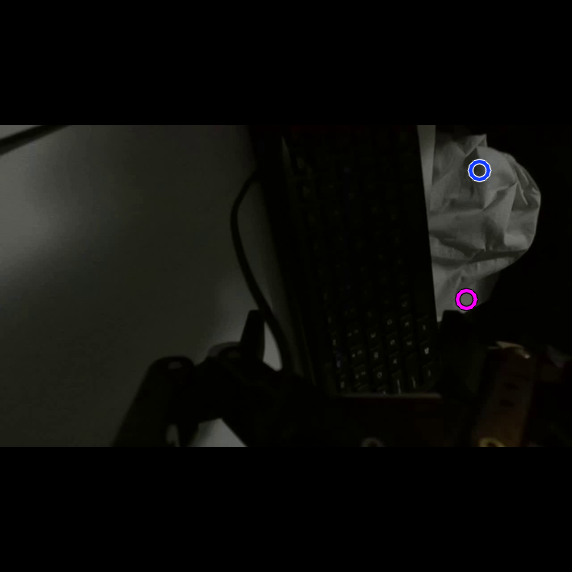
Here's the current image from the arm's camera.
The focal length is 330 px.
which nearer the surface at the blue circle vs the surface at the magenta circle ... the surface at the blue circle
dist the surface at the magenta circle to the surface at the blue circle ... 27 cm
